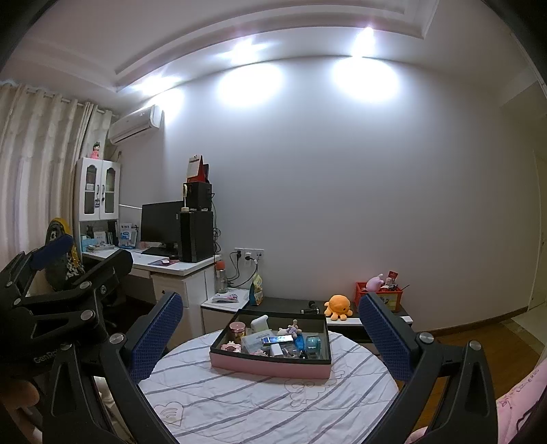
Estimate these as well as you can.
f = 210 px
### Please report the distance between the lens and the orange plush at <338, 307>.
4.1 feet

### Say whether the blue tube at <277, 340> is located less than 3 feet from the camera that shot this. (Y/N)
Y

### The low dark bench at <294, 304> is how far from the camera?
4.9 feet

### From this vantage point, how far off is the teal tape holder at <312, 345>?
1.5 feet

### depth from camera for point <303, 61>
4.7 feet

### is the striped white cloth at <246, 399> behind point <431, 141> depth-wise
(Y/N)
N

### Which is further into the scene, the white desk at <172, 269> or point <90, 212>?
point <90, 212>

